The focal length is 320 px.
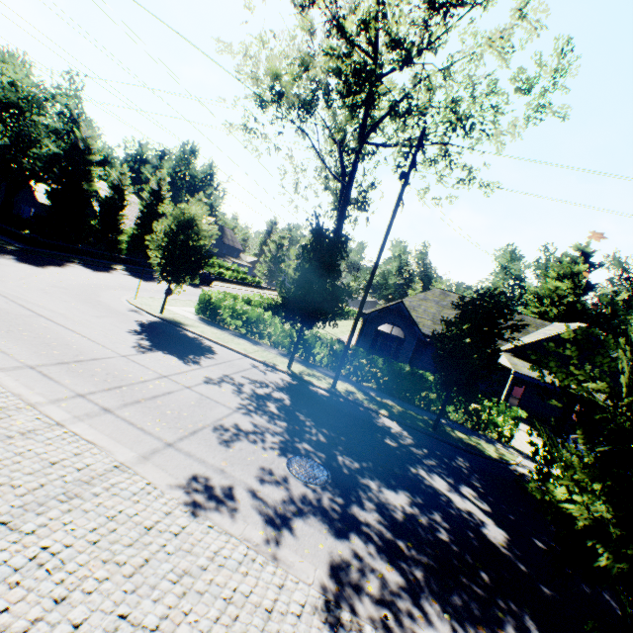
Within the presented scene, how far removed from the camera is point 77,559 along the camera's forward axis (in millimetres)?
4039

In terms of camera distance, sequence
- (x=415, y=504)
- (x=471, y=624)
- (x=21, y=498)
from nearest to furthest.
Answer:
(x=21, y=498)
(x=471, y=624)
(x=415, y=504)

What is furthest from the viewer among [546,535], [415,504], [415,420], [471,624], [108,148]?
[108,148]

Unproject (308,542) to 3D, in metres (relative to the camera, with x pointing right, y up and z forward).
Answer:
(-0.15, -3.99, 5.58)

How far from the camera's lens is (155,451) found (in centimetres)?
657

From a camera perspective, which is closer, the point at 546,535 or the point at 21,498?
the point at 21,498

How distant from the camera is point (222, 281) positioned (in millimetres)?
49344

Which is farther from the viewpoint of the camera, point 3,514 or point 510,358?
point 510,358

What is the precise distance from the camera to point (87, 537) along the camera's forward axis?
14.2ft

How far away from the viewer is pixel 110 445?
247 inches

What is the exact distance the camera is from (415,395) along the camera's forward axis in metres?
16.2

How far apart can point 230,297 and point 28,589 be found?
19701mm

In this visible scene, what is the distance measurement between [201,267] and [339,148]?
13.3 metres

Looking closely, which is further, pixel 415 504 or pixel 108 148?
pixel 108 148

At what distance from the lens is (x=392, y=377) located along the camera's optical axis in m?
16.5

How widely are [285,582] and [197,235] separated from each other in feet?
51.7

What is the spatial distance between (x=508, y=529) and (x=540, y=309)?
180 ft

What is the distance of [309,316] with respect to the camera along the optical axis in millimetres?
15016

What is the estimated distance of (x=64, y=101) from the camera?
27.5 meters

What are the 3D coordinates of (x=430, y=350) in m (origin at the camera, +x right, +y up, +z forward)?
(9.28, -2.77, 25.72)

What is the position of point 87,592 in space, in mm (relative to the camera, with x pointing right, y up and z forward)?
(-2699, -3258, 3730)

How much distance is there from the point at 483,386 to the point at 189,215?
23.8 metres

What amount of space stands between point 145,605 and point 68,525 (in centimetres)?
163
